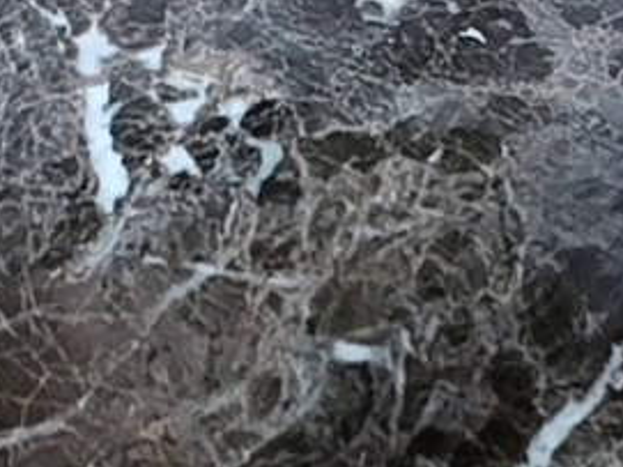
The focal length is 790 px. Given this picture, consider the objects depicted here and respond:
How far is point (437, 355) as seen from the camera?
14.8cm

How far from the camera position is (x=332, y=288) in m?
0.15

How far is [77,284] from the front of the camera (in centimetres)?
13.5

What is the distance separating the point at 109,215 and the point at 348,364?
5.1 centimetres

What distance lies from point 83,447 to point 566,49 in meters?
0.14

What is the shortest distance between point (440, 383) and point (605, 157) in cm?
7.1

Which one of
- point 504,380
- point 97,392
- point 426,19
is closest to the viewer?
point 97,392

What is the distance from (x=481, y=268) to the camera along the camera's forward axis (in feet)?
0.52

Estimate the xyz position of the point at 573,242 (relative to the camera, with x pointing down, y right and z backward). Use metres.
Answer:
(0.002, 0.057, -0.165)

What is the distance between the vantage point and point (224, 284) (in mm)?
142

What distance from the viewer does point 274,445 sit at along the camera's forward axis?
0.13 m

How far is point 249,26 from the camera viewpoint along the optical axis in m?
0.16

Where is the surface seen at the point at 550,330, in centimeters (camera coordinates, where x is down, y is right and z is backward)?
(2.0, 4.9, -15.7)

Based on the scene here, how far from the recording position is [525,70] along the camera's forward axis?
17.8cm

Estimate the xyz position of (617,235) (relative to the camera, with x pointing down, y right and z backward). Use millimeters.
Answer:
(0, 69, -169)

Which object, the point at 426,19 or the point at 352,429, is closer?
the point at 352,429

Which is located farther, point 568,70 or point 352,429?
point 568,70

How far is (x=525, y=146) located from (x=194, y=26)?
0.08m

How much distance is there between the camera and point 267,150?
15.3cm

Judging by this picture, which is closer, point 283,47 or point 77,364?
point 77,364

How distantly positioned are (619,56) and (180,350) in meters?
0.13

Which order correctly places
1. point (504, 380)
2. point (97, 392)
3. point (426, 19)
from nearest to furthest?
point (97, 392)
point (504, 380)
point (426, 19)
